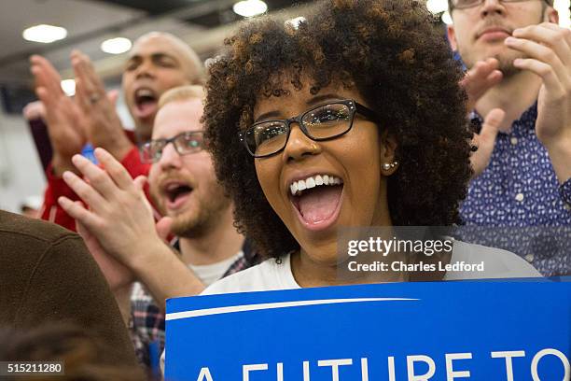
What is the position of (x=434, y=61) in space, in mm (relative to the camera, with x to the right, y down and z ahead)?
(289, -251, 1470)

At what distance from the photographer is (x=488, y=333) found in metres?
1.07

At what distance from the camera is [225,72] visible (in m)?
1.52

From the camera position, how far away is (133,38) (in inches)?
338

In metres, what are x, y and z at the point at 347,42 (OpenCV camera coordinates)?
(0.11, -0.27, 1.39)

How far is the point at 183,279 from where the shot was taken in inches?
72.1

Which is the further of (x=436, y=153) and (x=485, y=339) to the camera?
(x=436, y=153)

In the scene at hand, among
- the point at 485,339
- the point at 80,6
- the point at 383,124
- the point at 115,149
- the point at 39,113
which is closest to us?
the point at 485,339

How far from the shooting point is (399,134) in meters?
1.41

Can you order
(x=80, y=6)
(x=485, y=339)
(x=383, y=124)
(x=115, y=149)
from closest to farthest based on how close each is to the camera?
(x=485, y=339), (x=383, y=124), (x=115, y=149), (x=80, y=6)

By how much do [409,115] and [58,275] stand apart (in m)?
0.69

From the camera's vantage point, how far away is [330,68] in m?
1.36

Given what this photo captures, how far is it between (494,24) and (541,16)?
0.41ft

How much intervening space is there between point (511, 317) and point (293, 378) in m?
0.32

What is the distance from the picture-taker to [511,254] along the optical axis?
3.62 feet

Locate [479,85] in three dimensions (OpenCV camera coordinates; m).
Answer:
(0.49, -0.26, 1.91)

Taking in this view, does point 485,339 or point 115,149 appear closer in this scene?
point 485,339

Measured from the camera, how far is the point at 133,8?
7605 mm

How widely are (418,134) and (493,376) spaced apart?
0.53 metres

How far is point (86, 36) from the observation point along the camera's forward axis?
8.48 m

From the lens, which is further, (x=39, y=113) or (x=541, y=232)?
(x=39, y=113)

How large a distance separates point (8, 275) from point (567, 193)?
116 cm

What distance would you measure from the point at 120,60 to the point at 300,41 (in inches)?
319
